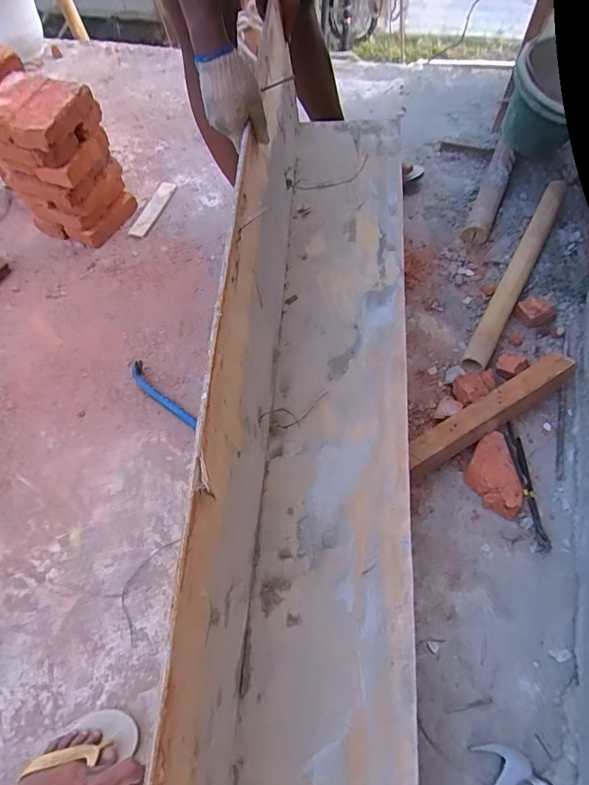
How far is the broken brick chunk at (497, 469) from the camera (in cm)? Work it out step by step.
Opposite edges: (481, 439), (510, 519)
Physical size ≈ 16.1 cm
Size in pixels = √((510 − 481)² + (519 − 439)²) = 85 px
Focal length ≈ 450 px
Distance = focal length × physical size ÷ size in pixels = 450 × 16.1 ÷ 85 = 85.2 cm
